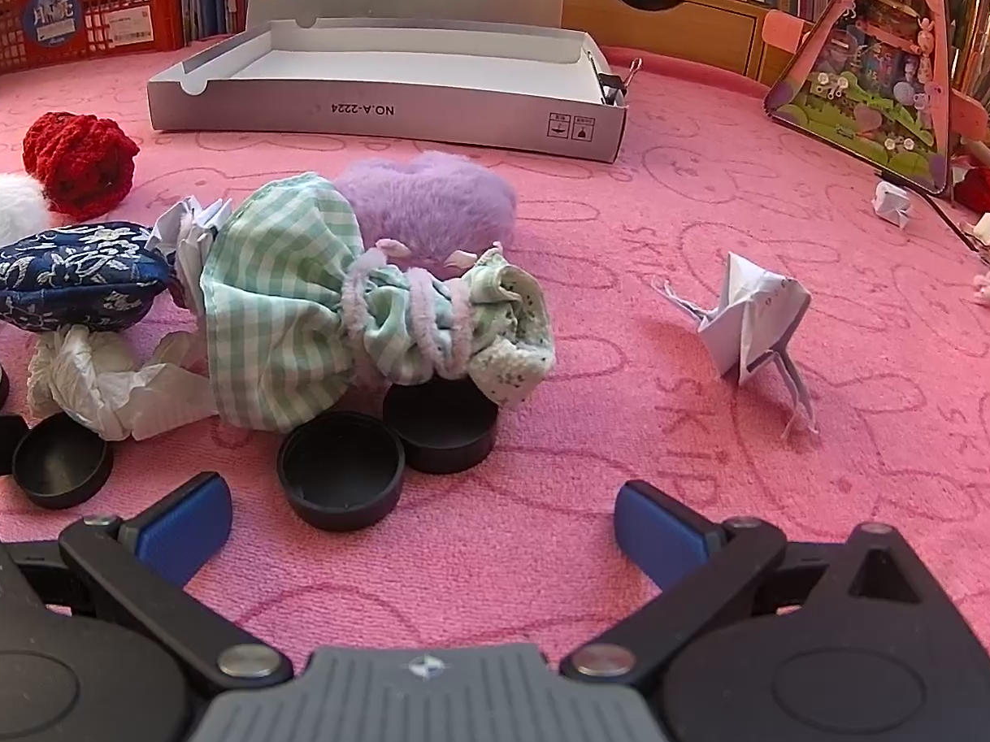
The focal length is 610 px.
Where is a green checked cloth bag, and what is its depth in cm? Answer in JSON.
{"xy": [306, 317], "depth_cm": 15.2}
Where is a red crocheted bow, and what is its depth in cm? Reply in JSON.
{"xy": [80, 155], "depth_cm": 25.0}
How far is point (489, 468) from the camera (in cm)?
16.7
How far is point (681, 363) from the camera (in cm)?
20.2
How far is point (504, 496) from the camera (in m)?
0.160
